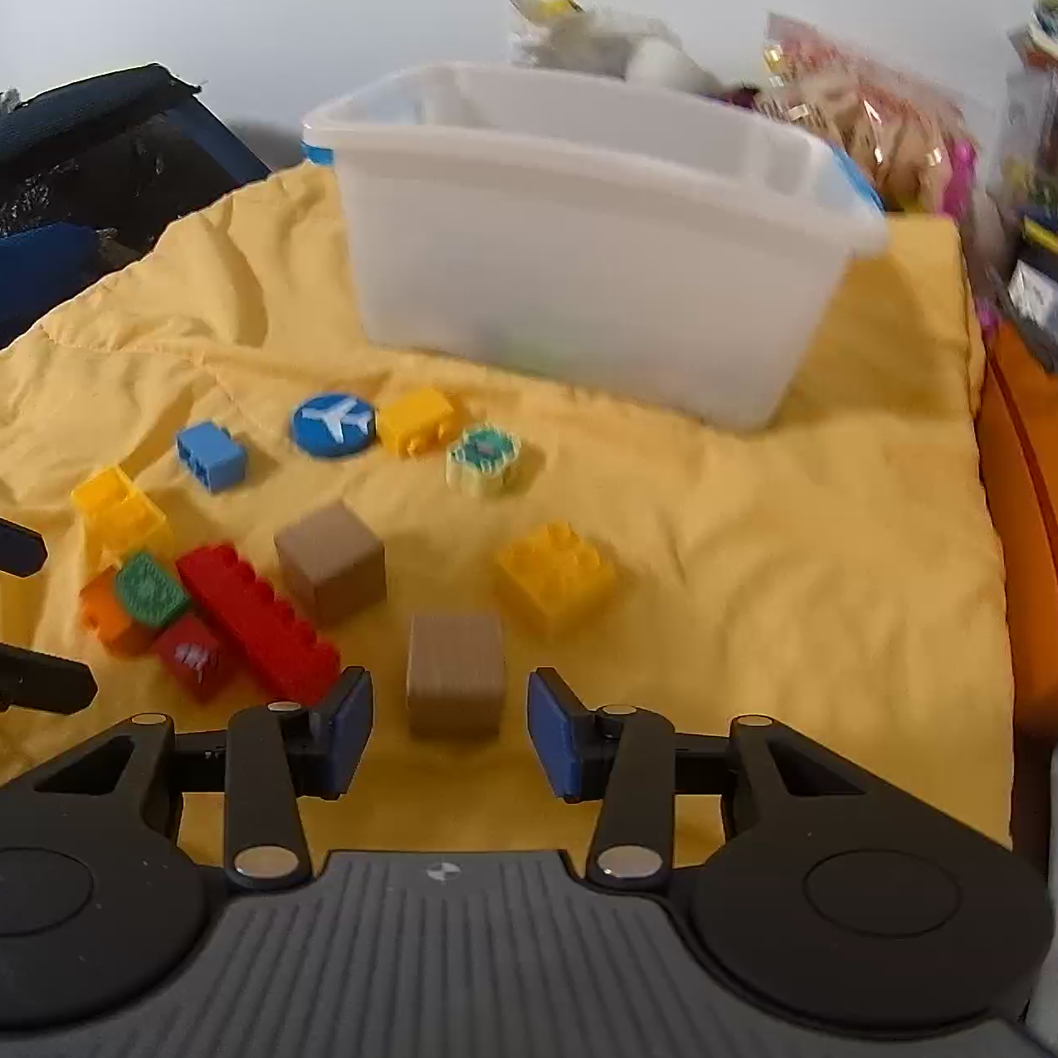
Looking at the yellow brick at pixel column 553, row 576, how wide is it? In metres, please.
0.037 m
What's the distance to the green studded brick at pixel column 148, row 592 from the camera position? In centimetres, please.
20.2 cm
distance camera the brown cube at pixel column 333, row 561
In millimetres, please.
205 mm
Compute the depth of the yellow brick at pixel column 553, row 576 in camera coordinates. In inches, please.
8.4 in
